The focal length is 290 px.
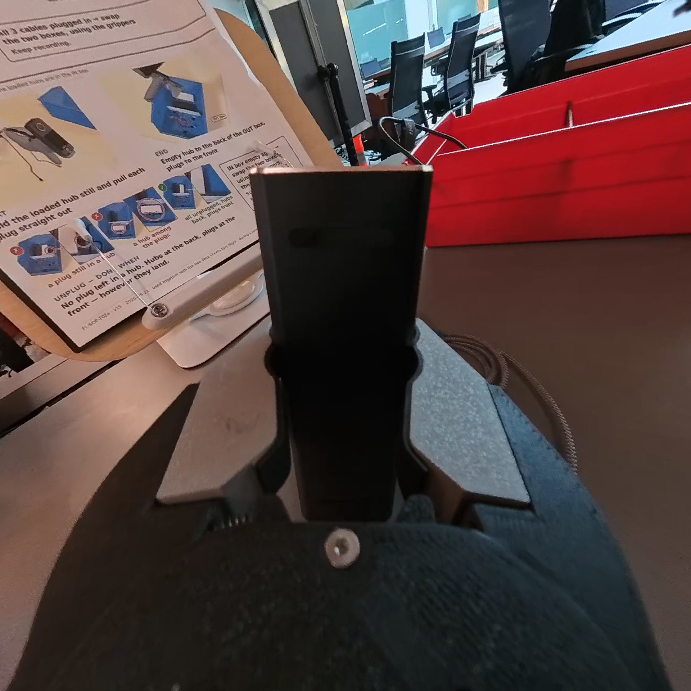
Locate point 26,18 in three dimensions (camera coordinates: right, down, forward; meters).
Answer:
(-0.249, -0.255, 0.226)

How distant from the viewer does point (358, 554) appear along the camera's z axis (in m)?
0.050

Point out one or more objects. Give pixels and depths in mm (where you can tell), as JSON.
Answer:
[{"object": "braided cable", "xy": [550, 402]}, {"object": "dark grey USB hub", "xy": [342, 243], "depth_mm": 85}, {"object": "black cable", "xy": [403, 131]}, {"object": "red bin", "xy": [560, 179], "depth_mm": 255}, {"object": "instruction sheet", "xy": [112, 168], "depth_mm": 242}, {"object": "brown table", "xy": [560, 336], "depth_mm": 217}]

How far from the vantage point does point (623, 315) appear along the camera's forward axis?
214 millimetres

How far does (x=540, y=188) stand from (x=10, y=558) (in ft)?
1.731

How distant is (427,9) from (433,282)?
7.510m

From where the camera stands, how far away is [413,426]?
3.03 inches

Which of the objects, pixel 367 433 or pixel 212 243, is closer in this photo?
pixel 367 433

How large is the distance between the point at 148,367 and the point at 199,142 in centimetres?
25.7

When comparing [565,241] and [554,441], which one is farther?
[565,241]

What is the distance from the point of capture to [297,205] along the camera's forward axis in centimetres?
8.0

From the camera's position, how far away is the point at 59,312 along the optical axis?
0.217 metres

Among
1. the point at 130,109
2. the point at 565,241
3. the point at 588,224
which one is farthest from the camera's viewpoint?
the point at 565,241

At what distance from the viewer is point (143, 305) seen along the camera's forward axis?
0.781 feet

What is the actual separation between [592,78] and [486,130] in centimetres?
11.3

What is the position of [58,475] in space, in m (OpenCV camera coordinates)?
(-0.263, 0.119, 0.266)

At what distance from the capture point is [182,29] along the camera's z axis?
0.273 m

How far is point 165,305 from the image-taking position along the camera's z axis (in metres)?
0.235
